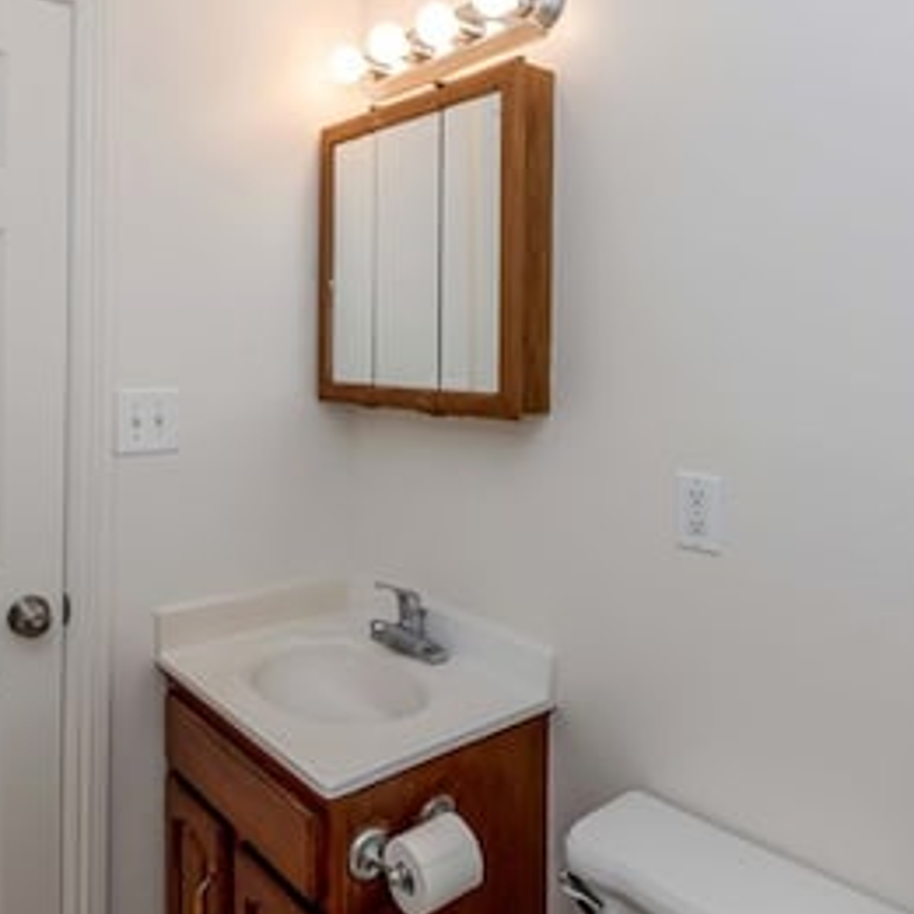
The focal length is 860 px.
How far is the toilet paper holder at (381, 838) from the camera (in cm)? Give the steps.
Edge pixels: (353, 876), (446, 795)
Real size ≈ 17.0 cm
Size in pixels = sqrt((446 - 353)^2 + (876 - 795)^2) = 123 px
Distance from the camera = focal length * real size / size in pixels = 860 * 17.0 / 123 = 118.9 cm
